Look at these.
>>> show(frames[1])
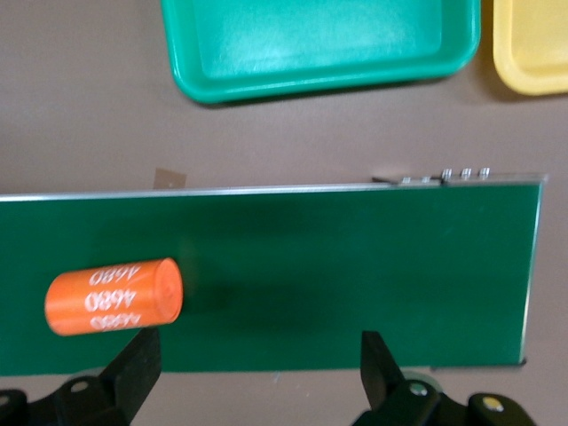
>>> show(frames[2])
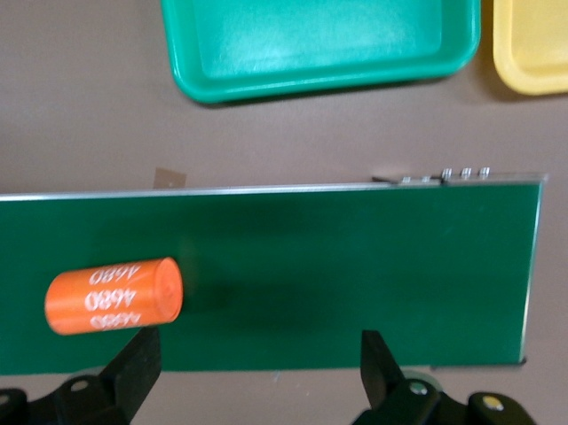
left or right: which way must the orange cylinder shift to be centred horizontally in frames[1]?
right
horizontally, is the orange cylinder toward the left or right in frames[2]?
left
